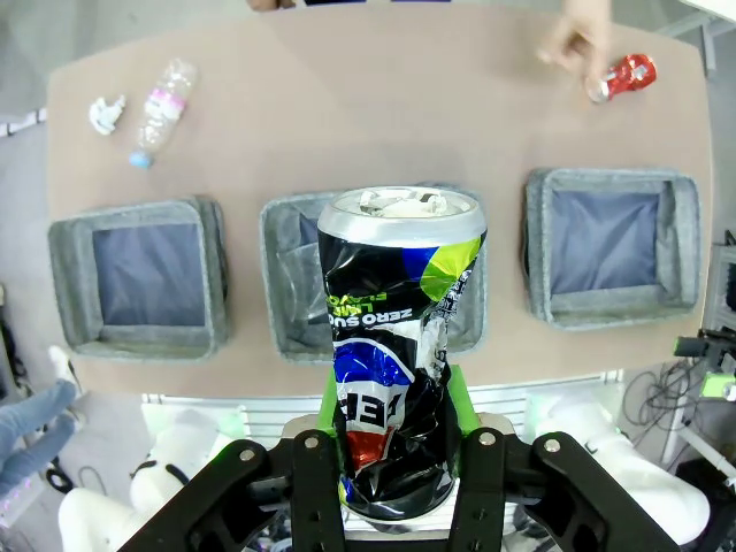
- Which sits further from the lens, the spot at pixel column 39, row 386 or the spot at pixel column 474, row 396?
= spot at pixel column 39, row 386
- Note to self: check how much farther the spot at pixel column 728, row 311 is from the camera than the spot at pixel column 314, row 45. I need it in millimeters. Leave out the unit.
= 769
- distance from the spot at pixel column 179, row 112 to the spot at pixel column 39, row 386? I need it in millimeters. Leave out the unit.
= 1974
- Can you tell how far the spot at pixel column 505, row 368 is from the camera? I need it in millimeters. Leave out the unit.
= 637
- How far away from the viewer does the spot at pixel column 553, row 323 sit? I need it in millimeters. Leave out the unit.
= 535
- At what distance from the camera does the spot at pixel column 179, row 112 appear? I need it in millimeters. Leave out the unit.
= 529
